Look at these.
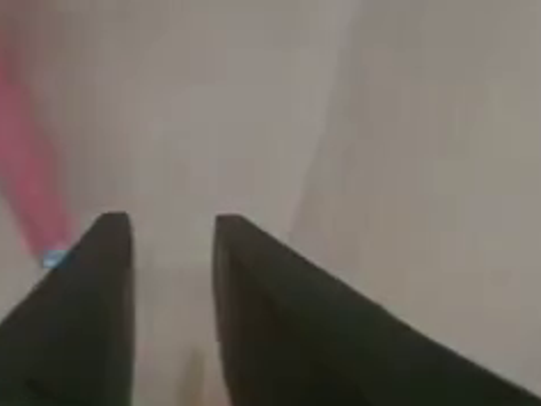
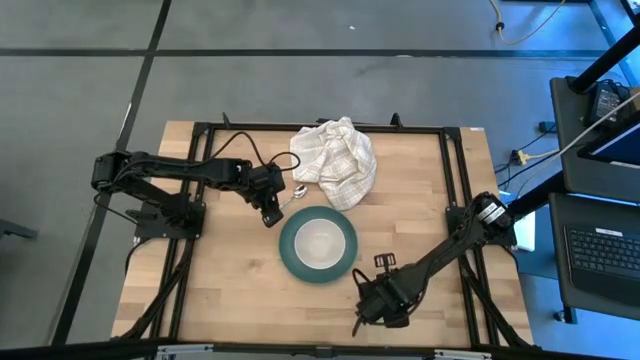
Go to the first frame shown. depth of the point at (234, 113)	16cm
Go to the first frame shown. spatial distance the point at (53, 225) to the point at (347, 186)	7cm
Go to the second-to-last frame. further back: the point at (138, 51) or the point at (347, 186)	the point at (347, 186)
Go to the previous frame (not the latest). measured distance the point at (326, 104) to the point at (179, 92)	3cm
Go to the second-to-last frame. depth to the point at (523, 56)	17cm
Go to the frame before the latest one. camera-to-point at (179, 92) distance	15cm
